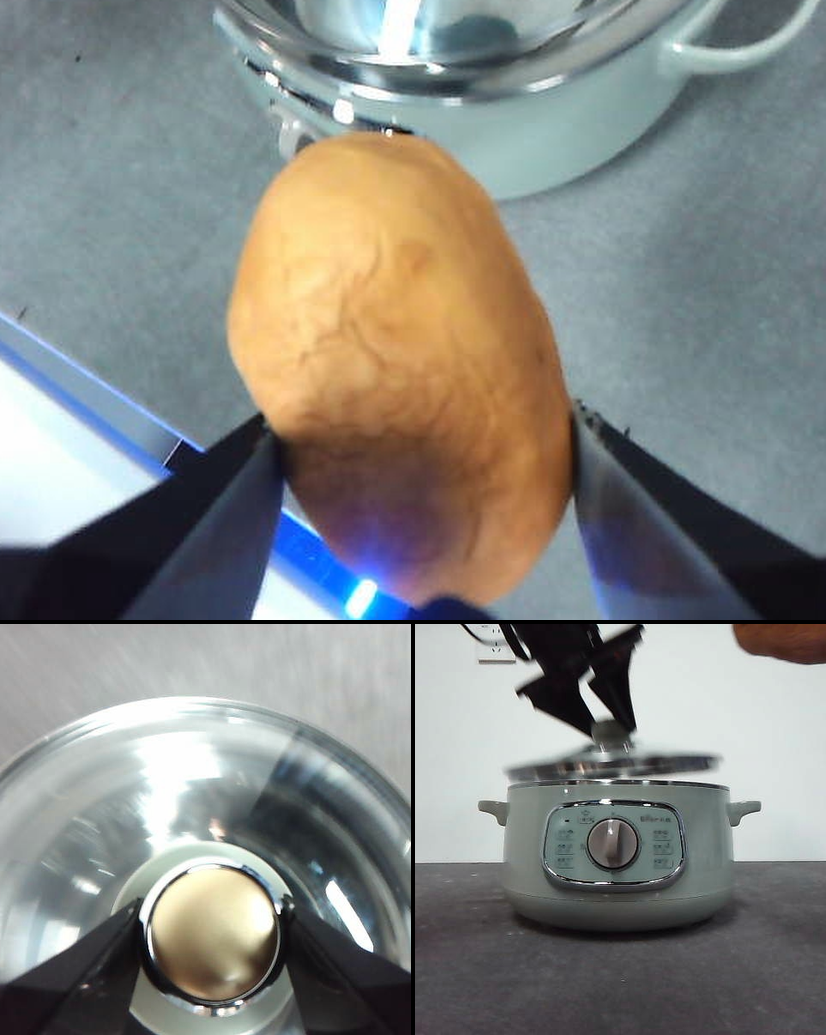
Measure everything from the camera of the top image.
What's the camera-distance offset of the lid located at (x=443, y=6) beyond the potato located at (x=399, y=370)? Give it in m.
0.254
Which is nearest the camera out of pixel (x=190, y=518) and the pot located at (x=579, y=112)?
pixel (x=190, y=518)
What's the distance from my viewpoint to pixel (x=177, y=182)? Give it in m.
0.409
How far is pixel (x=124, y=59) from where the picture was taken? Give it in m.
0.425
